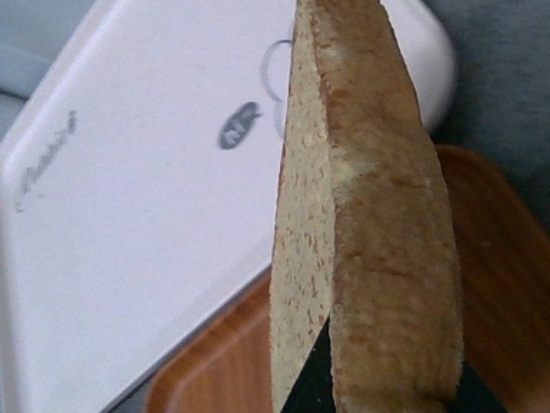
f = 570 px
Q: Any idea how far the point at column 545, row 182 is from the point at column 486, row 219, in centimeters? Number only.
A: 2.3
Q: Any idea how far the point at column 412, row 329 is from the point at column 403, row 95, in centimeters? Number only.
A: 3.9
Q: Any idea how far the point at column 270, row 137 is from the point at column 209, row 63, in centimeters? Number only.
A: 7.5
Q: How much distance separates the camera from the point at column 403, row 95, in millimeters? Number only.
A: 88
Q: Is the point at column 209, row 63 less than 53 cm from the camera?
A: yes
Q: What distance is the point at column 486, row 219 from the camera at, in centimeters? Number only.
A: 19.1
